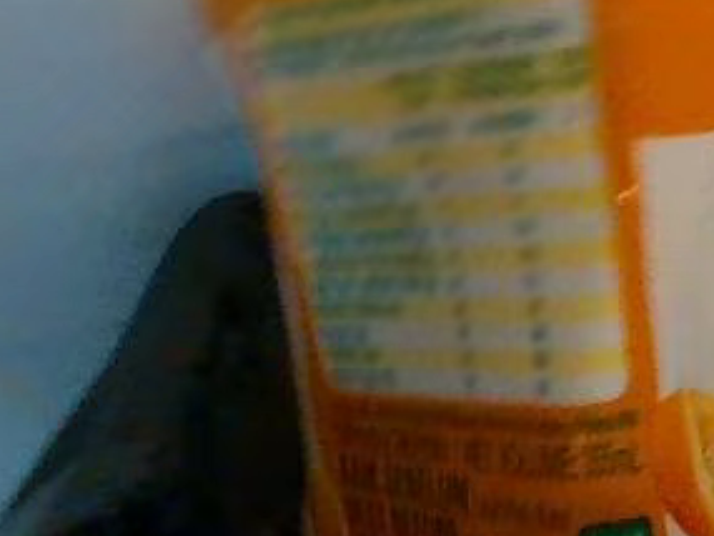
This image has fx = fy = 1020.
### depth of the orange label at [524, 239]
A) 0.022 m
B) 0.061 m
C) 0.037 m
B

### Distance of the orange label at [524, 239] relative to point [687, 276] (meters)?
0.011 m.

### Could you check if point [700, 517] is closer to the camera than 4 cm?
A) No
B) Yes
A

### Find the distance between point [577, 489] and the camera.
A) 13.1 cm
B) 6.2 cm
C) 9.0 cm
B

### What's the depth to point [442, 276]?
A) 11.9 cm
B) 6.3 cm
B

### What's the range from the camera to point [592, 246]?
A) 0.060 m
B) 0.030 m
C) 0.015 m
A

